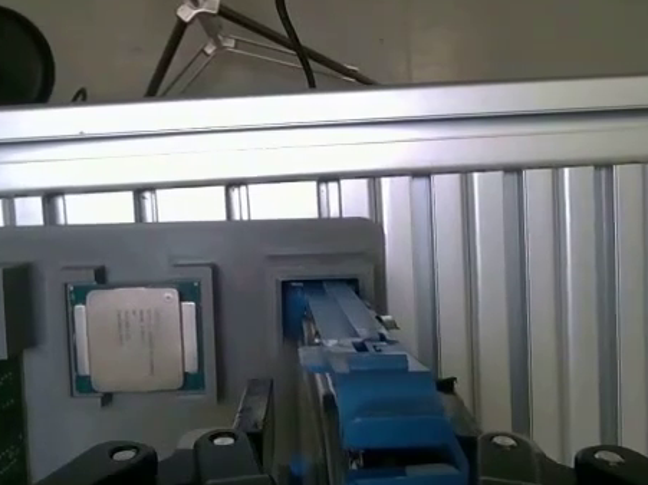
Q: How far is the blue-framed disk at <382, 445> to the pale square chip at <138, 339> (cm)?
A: About 14.4 cm.
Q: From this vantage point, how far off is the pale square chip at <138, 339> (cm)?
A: Approximately 22.1 cm.
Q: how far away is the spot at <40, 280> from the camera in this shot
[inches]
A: About 8.9 in from the camera.
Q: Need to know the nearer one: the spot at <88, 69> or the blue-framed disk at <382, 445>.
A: The blue-framed disk at <382, 445> is closest.
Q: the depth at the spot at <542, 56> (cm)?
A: Somewhere near 106.6 cm.
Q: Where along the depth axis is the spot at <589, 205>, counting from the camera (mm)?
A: Roughly 251 mm.
